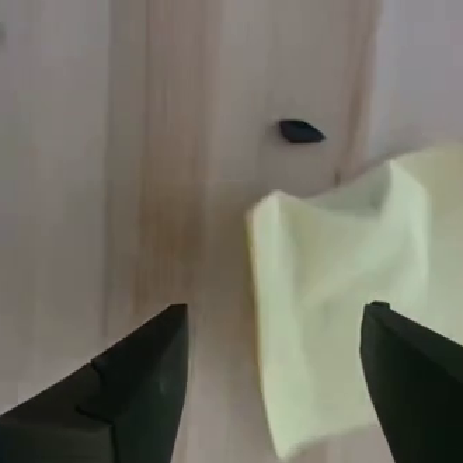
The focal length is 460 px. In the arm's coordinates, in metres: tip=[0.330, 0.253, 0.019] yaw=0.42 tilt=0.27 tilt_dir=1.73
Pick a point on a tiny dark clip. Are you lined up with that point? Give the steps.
Tiny dark clip: pixel (302, 132)
Spot straight below the gripper: (275, 311)
Offset right in the picture: about 0.008 m
Offset up in the picture: about 0.049 m
Picture right, in the arm's axes = (cos(yaw), sin(yaw)) = (cos(0.42), sin(0.42)) = (0.913, 0.408)
Picture up, in the arm's axes = (-sin(yaw), cos(yaw)) = (-0.408, 0.913)
Move = offset right * picture right + offset up * picture up = 0.008 * (0.913, 0.408) + 0.049 * (-0.408, 0.913) = (-0.013, 0.048) m
New position = tip + move = (0.330, 0.253) + (-0.013, 0.048) = (0.317, 0.301) m
Length of the move = sqrt((-0.013)^2 + 0.048^2) = 0.050 m
Lined up (within 0.02 m)? 0.050 >= 0.02, so no
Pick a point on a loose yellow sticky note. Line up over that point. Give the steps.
Loose yellow sticky note: pixel (334, 316)
Spot straight below the gripper: (275, 311)
Offset right in the picture: about 0.018 m
Offset up in the picture: about -0.002 m
Picture right, in the arm's axes = (cos(yaw), sin(yaw)) = (cos(0.42), sin(0.42)) = (0.913, 0.408)
Picture up, in the arm's axes = (-sin(yaw), cos(yaw)) = (-0.408, 0.913)
Move = offset right * picture right + offset up * picture up = 0.018 * (0.913, 0.408) + (-0.002) * (-0.408, 0.913) = (0.017, 0.006) m
New position = tip + move = (0.330, 0.253) + (0.017, 0.006) = (0.347, 0.259) m
Length of the move = sqrt(0.017^2 + 0.006^2) = 0.018 m
Lined up to begin with (within 0.02 m)? 0.018 < 0.02, so yes
